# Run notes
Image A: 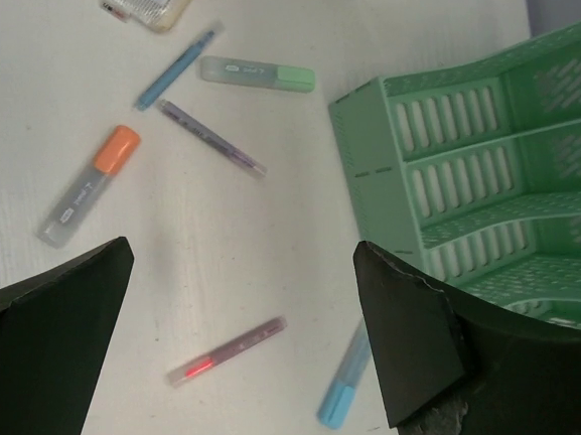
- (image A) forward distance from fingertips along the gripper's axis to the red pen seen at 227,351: 4.5 cm.
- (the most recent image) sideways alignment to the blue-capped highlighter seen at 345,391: Right by 9.4 cm.
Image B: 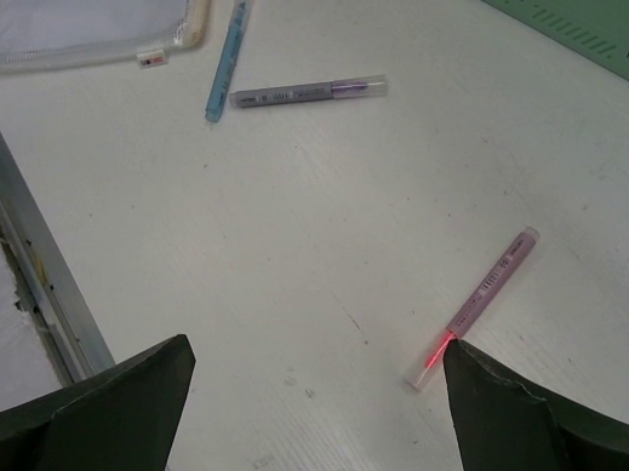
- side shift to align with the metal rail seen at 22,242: Left by 25.8 cm.
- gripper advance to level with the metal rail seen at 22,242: 20.0 cm.
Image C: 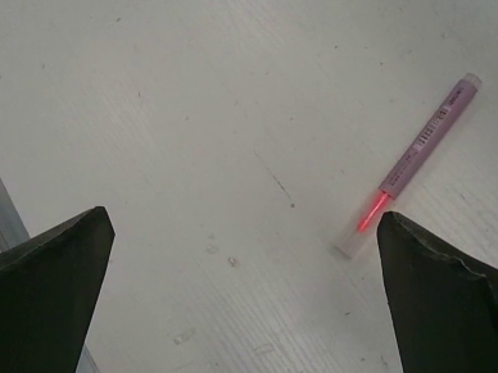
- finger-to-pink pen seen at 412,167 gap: 15.0 cm.
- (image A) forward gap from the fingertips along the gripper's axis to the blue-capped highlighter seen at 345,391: 2.4 cm.
